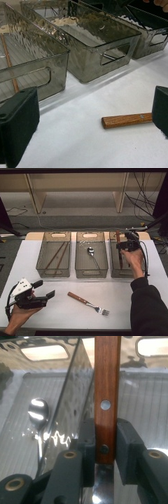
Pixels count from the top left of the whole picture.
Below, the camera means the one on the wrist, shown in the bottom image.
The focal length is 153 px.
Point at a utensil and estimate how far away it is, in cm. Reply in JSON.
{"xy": [105, 388], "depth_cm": 8.0}
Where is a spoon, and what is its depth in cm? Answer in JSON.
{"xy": [38, 411], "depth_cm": 23.4}
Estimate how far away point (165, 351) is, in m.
0.192
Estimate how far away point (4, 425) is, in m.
0.269
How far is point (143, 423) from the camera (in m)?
0.206
